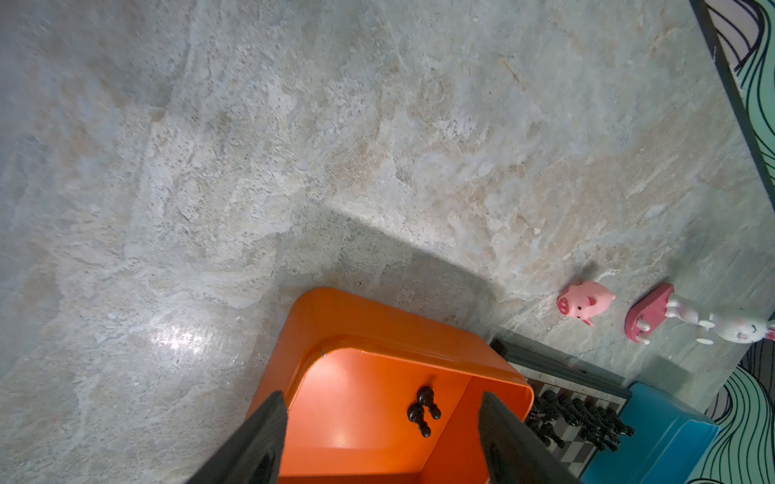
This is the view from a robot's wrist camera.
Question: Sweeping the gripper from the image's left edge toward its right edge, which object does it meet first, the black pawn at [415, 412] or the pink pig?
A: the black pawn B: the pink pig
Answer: A

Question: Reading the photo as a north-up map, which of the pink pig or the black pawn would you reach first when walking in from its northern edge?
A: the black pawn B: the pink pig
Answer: B

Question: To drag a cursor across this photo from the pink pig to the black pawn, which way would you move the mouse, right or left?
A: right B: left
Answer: B

